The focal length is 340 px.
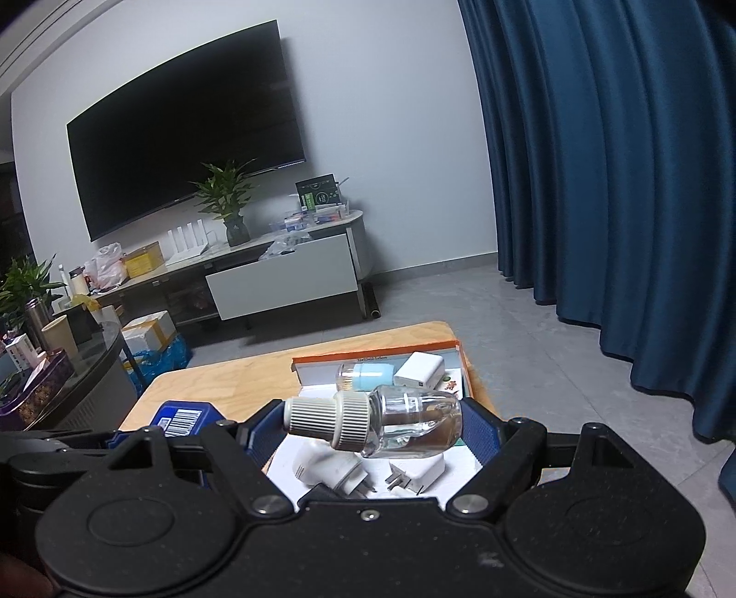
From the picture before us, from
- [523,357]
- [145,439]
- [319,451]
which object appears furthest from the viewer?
[523,357]

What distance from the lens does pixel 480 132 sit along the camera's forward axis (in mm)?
1429

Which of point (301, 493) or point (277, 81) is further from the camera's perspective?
point (277, 81)

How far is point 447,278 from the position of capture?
68.41 inches

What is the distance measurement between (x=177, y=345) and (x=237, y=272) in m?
0.48

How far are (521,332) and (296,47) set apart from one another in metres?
1.64

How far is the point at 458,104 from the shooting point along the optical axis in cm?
136.7

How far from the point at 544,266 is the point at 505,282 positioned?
0.35 meters

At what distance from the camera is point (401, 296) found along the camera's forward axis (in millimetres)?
1633

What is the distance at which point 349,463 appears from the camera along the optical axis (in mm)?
290

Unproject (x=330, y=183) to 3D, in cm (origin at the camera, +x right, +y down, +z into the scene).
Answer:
(-17.9, -63.8, 146.8)

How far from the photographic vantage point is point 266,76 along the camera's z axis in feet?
4.06

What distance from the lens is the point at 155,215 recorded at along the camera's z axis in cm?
151.3

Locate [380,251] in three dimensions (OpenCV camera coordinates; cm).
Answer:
(5.2, -37.0, 173.5)

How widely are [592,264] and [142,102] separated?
2153 millimetres

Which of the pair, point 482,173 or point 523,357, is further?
point 482,173

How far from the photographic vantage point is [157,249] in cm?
152.9
